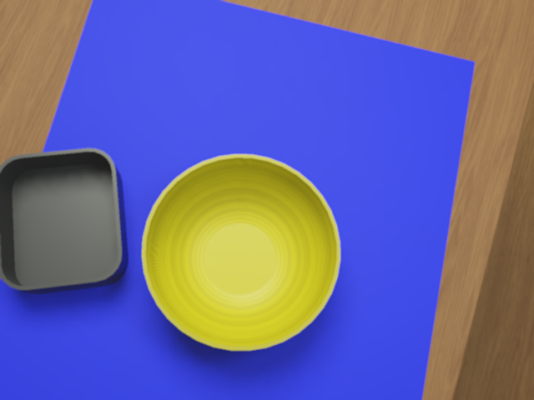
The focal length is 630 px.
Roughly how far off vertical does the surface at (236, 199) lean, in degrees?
50
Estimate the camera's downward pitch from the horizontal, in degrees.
76
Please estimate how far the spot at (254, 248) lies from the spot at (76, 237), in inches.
6.1
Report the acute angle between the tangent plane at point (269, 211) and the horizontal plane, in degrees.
38
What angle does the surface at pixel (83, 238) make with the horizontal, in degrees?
0
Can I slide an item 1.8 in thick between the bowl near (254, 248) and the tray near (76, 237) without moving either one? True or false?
false
